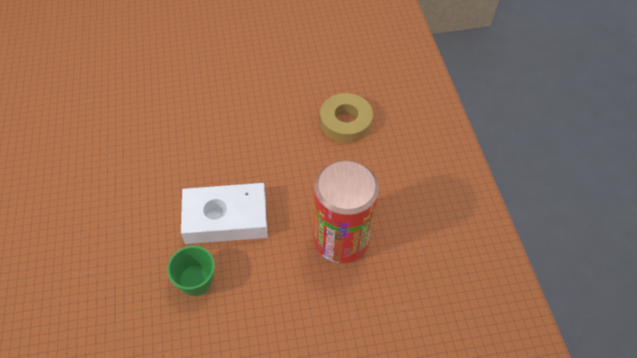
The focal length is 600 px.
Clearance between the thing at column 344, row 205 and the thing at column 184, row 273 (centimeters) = 11.8
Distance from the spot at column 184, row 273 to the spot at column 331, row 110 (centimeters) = 28.8
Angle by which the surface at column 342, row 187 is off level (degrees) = 0
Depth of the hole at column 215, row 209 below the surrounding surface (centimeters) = 2.2
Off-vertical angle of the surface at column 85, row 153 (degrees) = 90
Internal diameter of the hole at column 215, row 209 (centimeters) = 2.8
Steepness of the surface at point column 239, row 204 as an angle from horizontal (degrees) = 0
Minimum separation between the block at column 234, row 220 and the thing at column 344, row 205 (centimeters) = 5.5
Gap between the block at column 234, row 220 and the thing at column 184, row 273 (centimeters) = 2.5
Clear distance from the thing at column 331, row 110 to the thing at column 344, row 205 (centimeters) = 11.1
